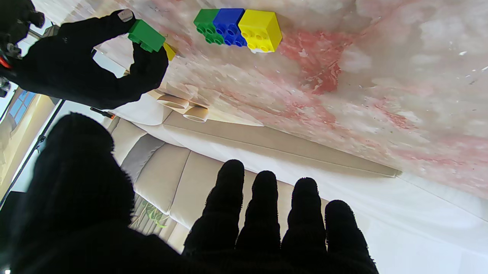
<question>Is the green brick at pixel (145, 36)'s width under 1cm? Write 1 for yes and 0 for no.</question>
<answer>0</answer>
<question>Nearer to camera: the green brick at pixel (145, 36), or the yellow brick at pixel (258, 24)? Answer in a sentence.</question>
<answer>The yellow brick is the nearer one.</answer>
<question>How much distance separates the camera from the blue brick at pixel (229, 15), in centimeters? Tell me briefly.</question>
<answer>Roughly 20.6cm.</answer>
